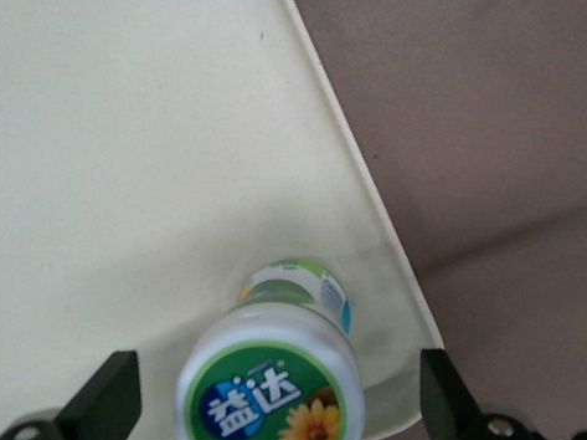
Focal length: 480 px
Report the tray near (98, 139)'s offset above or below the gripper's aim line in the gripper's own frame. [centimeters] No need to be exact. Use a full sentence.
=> In the end effector frame, the vertical misalignment between the approach axis and the tray near (98, 139) is 7 centimeters up.
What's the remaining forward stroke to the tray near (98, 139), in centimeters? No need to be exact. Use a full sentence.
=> The along-axis distance from the fingertips to the tray near (98, 139) works out to 7 centimeters.
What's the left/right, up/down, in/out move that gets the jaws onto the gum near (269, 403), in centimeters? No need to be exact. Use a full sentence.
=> The end effector reaches the gum near (269, 403) with its fingertips after moving 0 centimeters to the left, 1 centimeter down and 2 centimeters back.
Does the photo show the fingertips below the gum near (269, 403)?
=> No.
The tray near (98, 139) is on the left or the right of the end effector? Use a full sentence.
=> Relative to my fingers, the tray near (98, 139) is on my left.
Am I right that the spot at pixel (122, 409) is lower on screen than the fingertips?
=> Yes.
